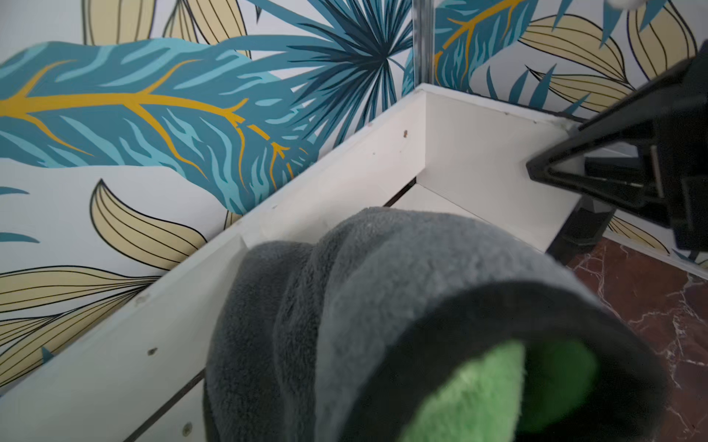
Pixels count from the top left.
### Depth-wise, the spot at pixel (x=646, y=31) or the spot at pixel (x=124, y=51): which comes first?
It looks like the spot at pixel (x=124, y=51) is nearer.

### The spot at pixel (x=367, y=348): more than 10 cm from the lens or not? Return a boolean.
false

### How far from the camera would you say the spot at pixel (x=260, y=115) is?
It's 40.8 cm away.

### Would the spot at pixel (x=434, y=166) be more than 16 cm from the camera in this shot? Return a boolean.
true

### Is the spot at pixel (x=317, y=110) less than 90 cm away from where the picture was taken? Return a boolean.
true

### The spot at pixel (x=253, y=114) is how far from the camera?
Roughly 40.0 cm.

